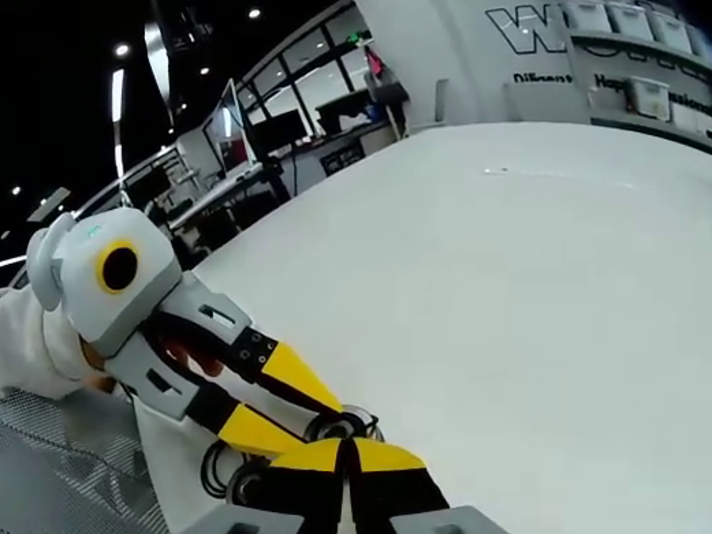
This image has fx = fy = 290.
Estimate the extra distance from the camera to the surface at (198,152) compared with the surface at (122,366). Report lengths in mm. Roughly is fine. 3190 mm
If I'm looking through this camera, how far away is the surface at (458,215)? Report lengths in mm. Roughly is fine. 320 mm
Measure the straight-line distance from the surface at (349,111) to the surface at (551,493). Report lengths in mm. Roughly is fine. 2534 mm
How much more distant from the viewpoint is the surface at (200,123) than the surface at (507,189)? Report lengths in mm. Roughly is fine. 2875 mm
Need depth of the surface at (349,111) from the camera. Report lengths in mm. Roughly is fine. 2177 mm
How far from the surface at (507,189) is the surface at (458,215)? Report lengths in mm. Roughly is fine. 96 mm
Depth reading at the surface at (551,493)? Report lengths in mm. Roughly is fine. 77 mm
